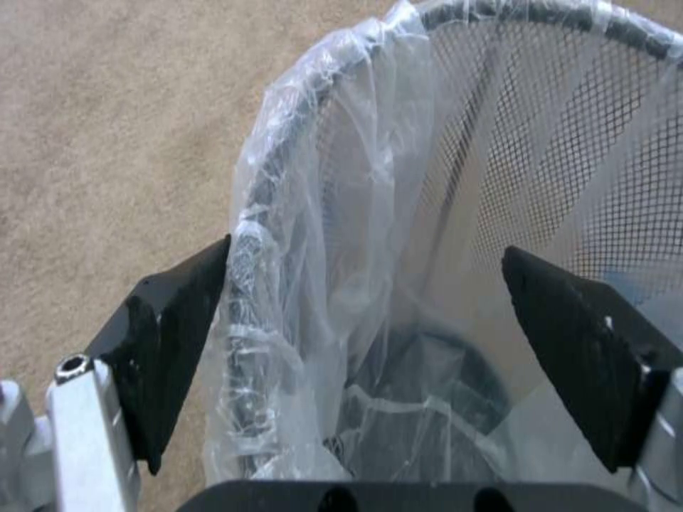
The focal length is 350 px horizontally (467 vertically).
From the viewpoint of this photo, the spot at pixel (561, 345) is 9.7 centimeters away.
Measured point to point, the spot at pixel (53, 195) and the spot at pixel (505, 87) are 52.1 centimeters apart.
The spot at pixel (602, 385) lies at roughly 8.3 centimeters from the camera.
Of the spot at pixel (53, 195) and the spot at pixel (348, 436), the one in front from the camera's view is the spot at pixel (348, 436).
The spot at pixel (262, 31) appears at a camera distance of 57.2 centimeters.
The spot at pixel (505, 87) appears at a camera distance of 18.7 centimeters.
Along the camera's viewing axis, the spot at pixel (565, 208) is 20.8 centimeters out.
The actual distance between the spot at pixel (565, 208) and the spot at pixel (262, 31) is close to 52.3 centimeters.
